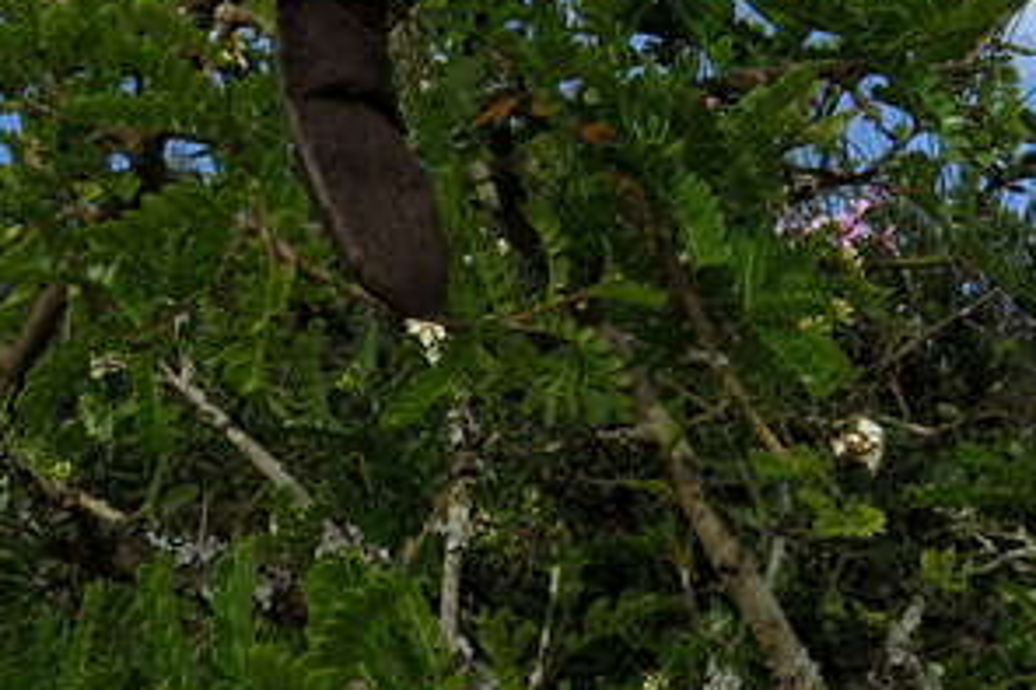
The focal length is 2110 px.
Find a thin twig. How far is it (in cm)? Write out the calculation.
Position in the image: (456, 523)
Edge pixels: (453, 649), (463, 401)
Apparent size = sqrt((463 - 453)^2 + (649 - 401)^2) = 248 px
Physical size: about 10.3 cm
Distance from the camera = focal length * physical size / apparent size = 2110 * 10.3 / 248 = 87.6 cm
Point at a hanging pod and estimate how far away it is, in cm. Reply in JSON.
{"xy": [358, 117], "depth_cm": 57.2}
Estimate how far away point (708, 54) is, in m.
0.748
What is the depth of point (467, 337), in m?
0.673
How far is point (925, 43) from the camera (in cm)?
73.7
